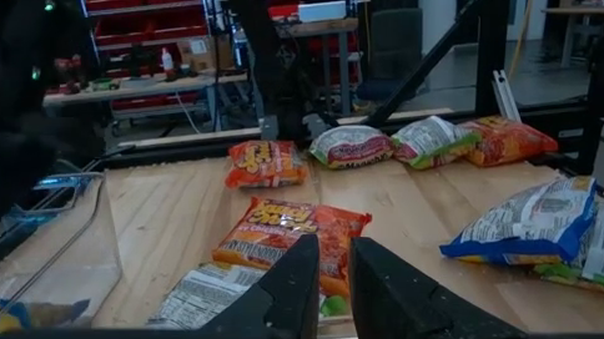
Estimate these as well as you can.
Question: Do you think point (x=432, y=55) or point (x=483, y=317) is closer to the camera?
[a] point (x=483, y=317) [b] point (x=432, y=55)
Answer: [a] point (x=483, y=317)

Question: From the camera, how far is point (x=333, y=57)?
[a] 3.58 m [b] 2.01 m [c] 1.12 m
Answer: [a] 3.58 m

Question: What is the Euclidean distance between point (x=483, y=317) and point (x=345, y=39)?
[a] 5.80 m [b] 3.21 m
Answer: [b] 3.21 m

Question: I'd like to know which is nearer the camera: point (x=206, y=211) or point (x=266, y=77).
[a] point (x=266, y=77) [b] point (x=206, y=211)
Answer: [b] point (x=206, y=211)

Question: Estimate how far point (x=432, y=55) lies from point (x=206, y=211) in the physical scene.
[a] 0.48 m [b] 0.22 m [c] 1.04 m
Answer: [a] 0.48 m

